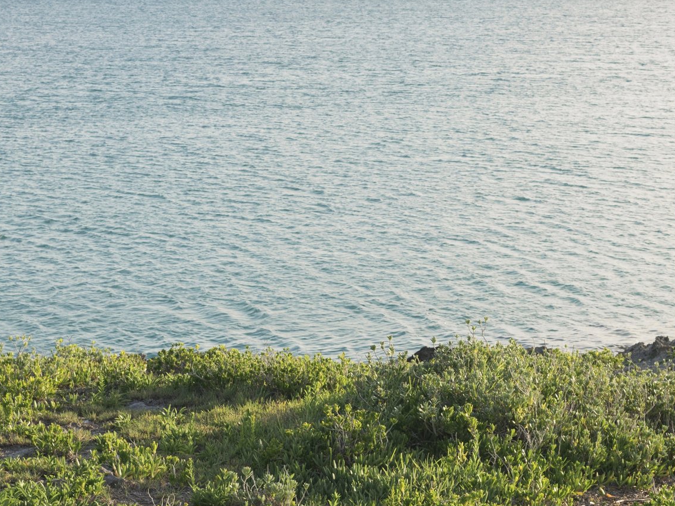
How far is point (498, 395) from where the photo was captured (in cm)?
975

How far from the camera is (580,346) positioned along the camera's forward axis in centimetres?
2119

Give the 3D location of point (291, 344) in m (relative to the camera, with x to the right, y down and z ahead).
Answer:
(-1.01, 1.97, 21.40)

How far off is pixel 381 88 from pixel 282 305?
119 ft

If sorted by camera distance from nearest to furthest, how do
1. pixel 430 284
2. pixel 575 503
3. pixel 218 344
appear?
pixel 575 503 < pixel 218 344 < pixel 430 284

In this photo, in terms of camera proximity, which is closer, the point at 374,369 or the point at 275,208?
the point at 374,369

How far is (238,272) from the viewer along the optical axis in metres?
25.9

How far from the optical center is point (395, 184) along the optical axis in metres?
35.0

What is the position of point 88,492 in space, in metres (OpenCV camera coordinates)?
(-2.18, 2.09, 8.69)

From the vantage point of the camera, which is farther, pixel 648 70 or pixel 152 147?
pixel 648 70

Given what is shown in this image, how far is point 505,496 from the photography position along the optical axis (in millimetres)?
8456

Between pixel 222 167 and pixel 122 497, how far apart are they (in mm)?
29186

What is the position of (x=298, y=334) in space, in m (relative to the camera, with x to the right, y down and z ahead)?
(-0.88, 1.81, 21.99)

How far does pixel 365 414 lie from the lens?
388 inches

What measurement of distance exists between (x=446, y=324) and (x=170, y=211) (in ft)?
40.0

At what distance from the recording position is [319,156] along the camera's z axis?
39.3 metres

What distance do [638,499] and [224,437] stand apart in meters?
4.13

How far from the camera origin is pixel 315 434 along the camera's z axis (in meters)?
9.61

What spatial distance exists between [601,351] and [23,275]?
54.4ft

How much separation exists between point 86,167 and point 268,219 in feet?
32.7

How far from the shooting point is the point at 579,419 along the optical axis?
9.58m

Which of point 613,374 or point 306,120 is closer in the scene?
point 613,374

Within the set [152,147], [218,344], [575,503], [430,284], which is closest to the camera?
[575,503]
